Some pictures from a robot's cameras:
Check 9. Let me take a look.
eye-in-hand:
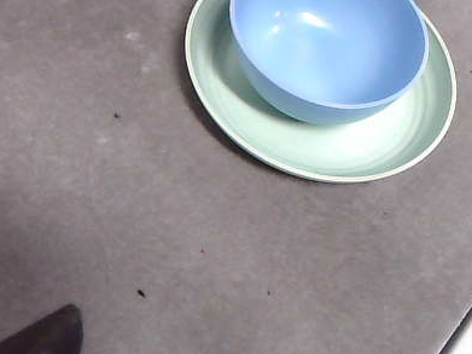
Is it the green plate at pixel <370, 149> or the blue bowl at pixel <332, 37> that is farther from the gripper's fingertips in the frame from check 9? The blue bowl
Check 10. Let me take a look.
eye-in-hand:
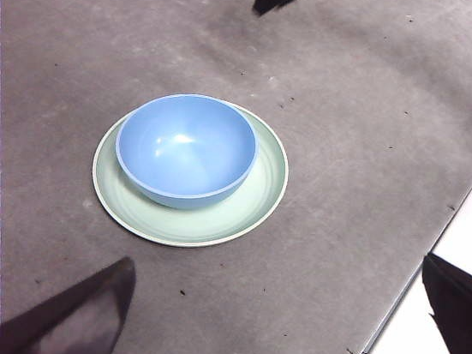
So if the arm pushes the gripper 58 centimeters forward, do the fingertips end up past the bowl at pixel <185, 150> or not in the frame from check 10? Yep
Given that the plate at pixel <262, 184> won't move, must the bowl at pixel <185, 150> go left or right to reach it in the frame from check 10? Right
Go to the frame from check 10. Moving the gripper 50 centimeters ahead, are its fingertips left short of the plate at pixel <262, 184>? Nope
